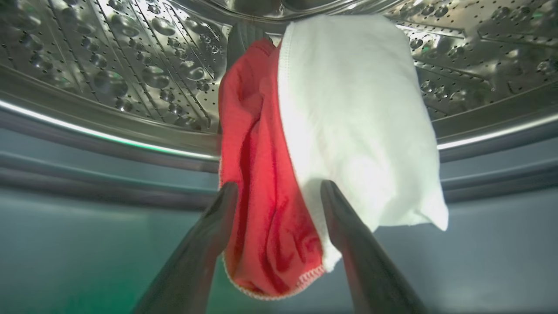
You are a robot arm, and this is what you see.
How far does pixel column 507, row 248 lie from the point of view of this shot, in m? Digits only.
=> 0.184
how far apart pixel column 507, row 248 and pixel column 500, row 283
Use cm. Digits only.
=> 3.2
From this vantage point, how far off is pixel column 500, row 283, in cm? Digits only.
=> 17.9
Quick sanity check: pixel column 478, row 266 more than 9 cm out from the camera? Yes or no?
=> Yes
